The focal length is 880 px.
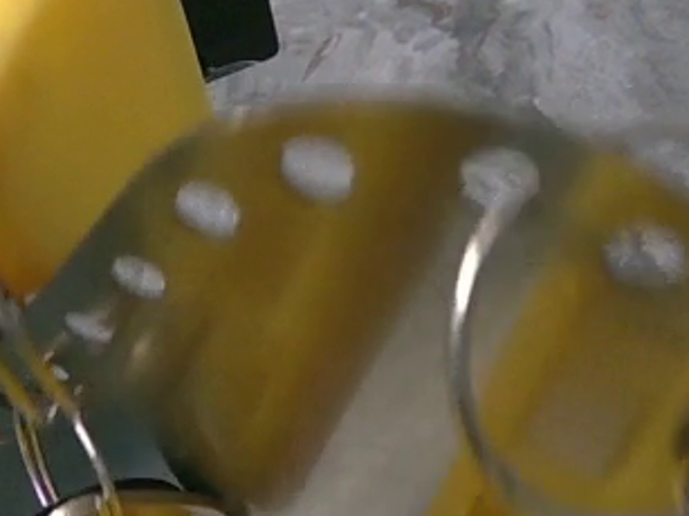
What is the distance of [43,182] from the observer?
0.065 meters

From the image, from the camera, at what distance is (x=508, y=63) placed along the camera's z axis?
1.751 feet

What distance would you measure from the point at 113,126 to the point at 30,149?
0.034 feet

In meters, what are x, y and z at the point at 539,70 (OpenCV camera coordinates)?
(0.113, -0.109, 0.519)

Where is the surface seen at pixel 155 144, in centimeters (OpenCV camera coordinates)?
(-1.7, -1.0, 7.9)

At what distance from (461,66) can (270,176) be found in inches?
19.55

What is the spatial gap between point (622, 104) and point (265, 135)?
438mm

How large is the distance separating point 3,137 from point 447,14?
22.05 inches

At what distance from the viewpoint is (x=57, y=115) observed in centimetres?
6.7

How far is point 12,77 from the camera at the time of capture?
6.2cm

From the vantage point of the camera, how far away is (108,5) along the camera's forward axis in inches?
2.82

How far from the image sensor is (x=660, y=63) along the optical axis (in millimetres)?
484

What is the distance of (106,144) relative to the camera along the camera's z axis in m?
0.072

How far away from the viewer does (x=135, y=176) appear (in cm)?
7.3

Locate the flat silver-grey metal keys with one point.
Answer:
[306, 281]
